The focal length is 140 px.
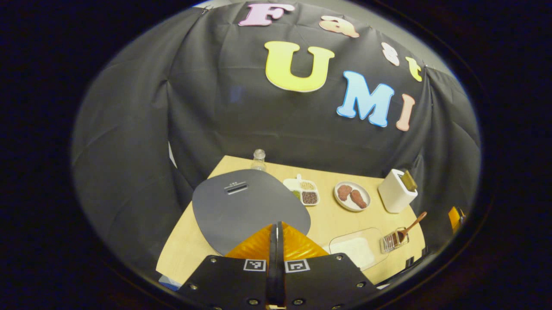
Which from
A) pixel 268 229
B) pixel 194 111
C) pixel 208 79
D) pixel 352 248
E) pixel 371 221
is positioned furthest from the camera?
pixel 194 111

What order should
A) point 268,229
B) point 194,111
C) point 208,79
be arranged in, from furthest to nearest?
point 194,111 > point 208,79 > point 268,229

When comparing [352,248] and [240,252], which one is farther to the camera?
[352,248]

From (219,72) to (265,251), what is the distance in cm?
80.9

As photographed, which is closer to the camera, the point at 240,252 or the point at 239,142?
the point at 240,252

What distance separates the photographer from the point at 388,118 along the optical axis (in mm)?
648

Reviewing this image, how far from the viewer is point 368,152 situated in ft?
2.617

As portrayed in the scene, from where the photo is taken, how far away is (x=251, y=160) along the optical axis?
814 millimetres

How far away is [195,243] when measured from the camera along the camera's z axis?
310 millimetres

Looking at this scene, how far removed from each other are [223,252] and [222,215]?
0.097 meters

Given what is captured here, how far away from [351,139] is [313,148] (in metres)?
0.254

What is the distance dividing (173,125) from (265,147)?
0.610 metres

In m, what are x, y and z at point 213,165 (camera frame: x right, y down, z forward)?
(-0.419, 0.044, 0.855)

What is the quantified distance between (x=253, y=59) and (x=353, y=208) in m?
0.952

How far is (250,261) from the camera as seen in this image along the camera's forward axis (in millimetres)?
62

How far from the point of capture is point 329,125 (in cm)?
71.2

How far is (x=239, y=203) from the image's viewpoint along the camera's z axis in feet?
0.962

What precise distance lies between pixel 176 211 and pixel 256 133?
2.892 feet

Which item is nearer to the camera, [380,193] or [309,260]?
[309,260]

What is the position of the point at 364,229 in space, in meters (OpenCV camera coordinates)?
(0.379, 0.342, 0.427)

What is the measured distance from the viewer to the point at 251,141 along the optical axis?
29.94 inches

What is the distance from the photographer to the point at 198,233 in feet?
1.153

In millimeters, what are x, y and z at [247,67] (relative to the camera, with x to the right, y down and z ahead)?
(-145, -529, 542)
